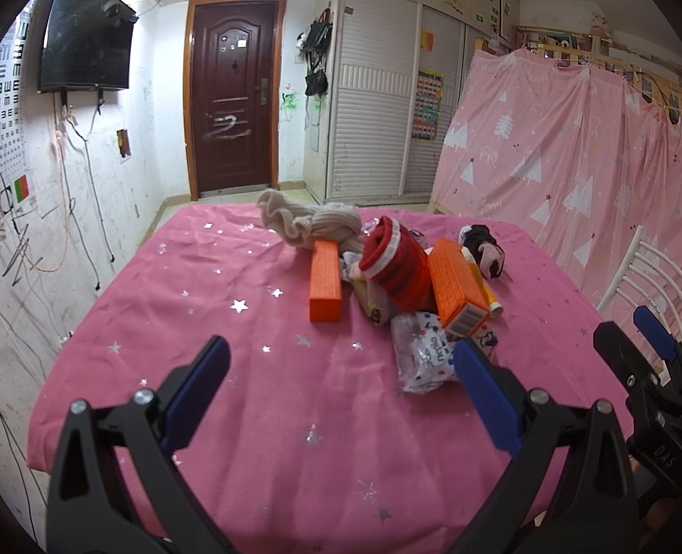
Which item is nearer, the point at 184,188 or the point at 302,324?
the point at 302,324

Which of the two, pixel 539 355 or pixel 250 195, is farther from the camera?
pixel 250 195

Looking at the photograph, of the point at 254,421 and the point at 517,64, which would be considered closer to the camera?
the point at 254,421

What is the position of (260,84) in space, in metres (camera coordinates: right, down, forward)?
(-0.744, -1.771, 1.968)

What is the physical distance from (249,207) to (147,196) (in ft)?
6.70

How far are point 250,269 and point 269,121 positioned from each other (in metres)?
2.52

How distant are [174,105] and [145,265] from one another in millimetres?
2465

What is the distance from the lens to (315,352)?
0.601 ft

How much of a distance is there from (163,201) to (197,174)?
43.6cm

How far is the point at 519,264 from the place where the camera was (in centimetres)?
31.2

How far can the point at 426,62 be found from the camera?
178.5 cm

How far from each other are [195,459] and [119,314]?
154mm

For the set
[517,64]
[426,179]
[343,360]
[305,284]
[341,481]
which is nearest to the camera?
[341,481]

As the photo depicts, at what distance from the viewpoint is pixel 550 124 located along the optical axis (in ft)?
3.31

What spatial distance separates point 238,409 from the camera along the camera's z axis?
14.0 centimetres

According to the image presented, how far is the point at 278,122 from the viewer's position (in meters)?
2.23

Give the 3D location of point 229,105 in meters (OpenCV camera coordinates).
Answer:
(-1.035, -1.564, 1.986)

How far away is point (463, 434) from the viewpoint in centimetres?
13.3

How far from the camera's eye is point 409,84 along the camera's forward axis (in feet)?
6.08

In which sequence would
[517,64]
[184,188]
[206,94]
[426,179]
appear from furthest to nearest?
[426,179] → [184,188] → [206,94] → [517,64]

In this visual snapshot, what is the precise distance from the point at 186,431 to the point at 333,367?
0.12 m

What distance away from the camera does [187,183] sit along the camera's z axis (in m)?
2.23

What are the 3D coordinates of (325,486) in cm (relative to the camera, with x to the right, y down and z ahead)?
(-0.8, 10.7, 10.8)
